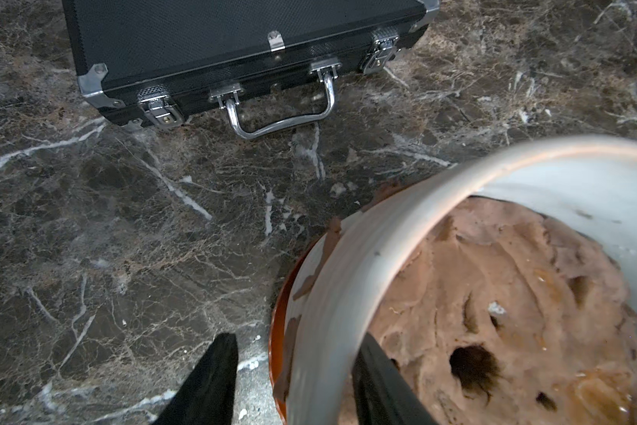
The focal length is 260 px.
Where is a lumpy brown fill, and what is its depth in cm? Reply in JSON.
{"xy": [505, 322], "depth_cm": 13.1}
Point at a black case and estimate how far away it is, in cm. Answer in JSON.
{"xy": [170, 38], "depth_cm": 19.8}
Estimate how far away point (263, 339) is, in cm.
22.5
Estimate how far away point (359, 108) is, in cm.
26.6
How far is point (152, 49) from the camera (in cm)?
19.6
